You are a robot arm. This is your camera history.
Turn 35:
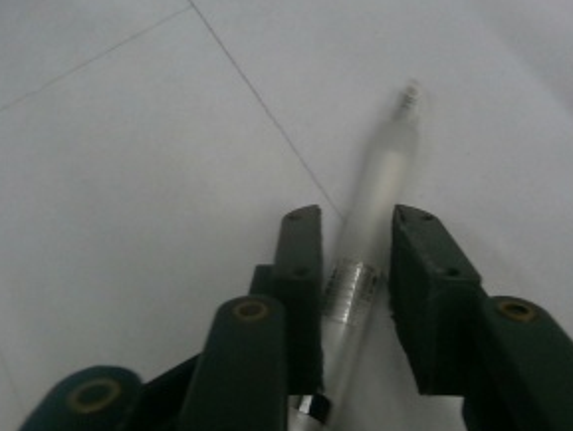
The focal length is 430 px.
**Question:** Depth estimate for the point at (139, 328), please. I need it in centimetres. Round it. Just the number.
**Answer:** 11

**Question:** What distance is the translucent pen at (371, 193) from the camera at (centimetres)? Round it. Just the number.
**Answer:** 12

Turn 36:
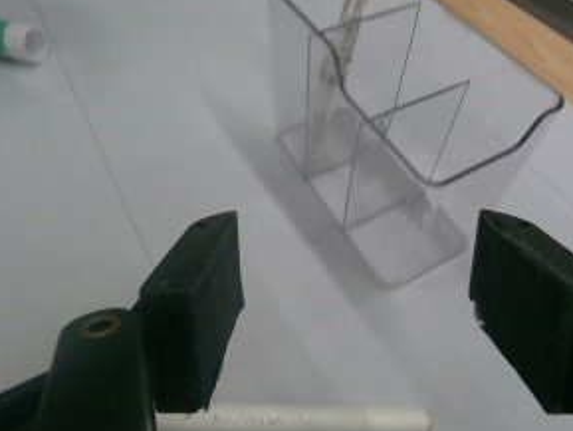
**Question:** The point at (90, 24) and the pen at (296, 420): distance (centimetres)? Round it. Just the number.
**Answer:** 33

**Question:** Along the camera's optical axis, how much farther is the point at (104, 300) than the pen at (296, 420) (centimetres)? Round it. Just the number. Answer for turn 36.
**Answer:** 4

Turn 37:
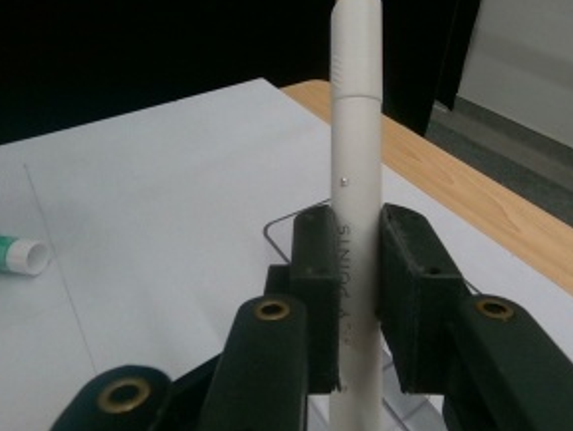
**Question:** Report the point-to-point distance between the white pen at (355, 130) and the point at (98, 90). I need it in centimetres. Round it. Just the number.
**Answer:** 81

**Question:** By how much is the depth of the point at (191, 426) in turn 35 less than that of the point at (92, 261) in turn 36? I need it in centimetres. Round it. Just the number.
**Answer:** 18

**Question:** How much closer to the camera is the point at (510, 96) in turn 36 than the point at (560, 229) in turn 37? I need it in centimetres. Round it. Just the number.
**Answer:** 21

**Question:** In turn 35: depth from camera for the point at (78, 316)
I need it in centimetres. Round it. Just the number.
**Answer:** 12

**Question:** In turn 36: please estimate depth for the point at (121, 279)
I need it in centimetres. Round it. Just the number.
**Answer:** 22

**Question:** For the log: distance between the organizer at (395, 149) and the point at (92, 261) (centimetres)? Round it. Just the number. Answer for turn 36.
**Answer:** 17

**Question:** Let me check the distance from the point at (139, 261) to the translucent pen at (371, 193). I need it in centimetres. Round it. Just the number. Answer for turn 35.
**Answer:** 6

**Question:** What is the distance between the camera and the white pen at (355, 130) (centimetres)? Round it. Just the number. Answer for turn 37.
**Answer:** 9

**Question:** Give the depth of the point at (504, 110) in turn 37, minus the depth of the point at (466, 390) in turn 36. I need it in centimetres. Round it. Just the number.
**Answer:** 145

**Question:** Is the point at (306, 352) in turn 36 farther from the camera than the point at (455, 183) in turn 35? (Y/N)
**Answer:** Y

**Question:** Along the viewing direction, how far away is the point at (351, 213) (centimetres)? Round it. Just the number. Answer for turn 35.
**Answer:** 12

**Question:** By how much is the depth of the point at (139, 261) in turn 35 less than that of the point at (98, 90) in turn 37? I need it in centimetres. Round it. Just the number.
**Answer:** 67

